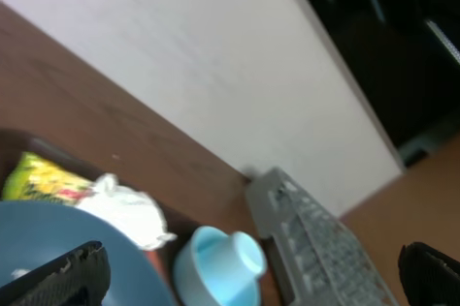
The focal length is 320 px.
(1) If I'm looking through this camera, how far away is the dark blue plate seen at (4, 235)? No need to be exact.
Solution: Approx. 231 mm
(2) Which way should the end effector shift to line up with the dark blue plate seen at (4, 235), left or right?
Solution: Left
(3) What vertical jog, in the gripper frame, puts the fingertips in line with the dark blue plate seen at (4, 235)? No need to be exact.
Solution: Down by 87 mm
